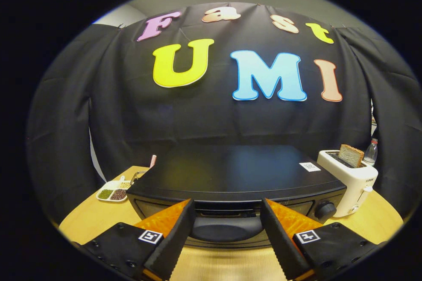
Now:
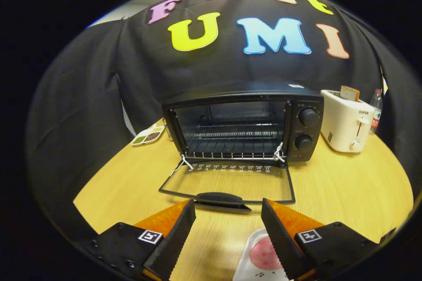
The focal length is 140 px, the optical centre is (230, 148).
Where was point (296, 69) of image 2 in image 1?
[288, 120]
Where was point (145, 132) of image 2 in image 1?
[112, 185]
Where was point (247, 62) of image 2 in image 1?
[235, 111]
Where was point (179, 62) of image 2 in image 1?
[157, 101]
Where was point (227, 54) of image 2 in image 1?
[214, 97]
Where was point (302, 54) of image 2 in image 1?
[297, 101]
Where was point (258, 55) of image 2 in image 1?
[248, 102]
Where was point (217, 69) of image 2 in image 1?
[198, 116]
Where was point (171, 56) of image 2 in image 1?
[149, 90]
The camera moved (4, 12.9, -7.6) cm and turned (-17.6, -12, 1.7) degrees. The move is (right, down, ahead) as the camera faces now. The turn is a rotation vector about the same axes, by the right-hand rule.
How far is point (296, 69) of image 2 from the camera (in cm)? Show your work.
Match in image 1: (288, 120)
Lens distortion: too large to triangulate
Estimated depth ≈ 52.6 cm
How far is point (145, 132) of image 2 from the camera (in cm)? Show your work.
Match in image 1: (112, 185)
Lens distortion: too large to triangulate
Estimated depth ≈ 60.2 cm
